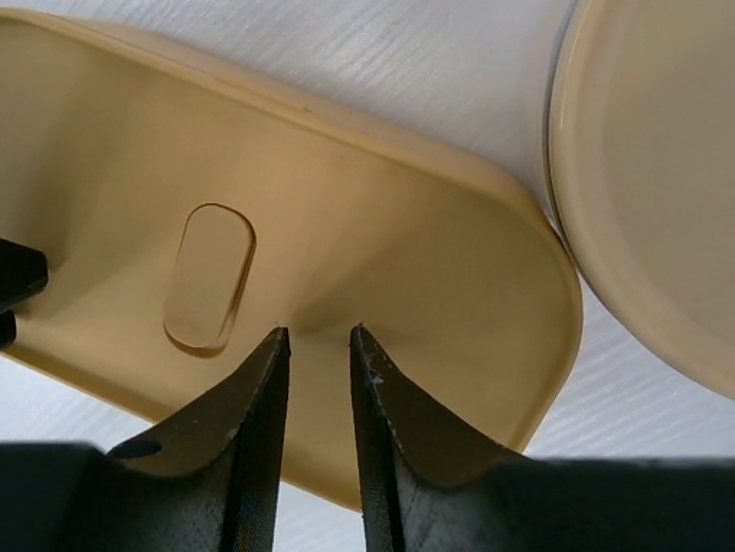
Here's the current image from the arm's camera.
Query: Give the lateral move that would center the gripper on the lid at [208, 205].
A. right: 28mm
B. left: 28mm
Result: B. left: 28mm
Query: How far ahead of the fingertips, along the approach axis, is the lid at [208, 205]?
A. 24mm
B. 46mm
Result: A. 24mm
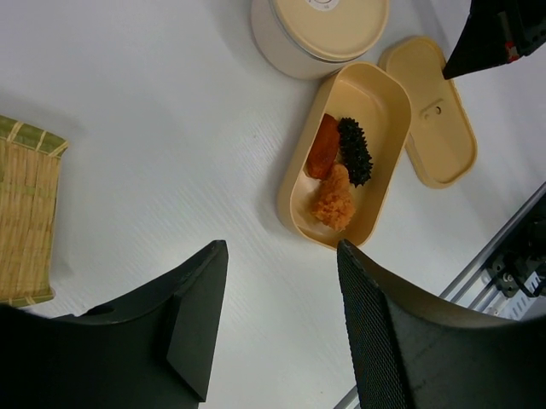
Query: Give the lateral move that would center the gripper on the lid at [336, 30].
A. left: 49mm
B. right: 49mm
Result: B. right: 49mm
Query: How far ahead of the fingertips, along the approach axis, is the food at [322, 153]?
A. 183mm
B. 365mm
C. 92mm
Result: A. 183mm
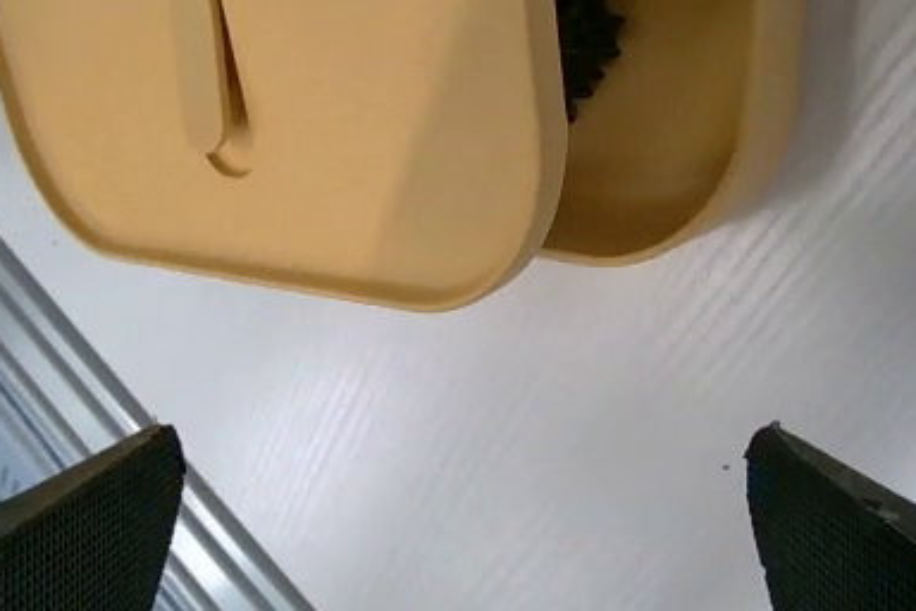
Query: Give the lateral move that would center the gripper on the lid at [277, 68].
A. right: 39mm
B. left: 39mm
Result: B. left: 39mm
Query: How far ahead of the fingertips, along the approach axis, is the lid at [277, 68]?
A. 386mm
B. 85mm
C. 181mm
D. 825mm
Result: B. 85mm
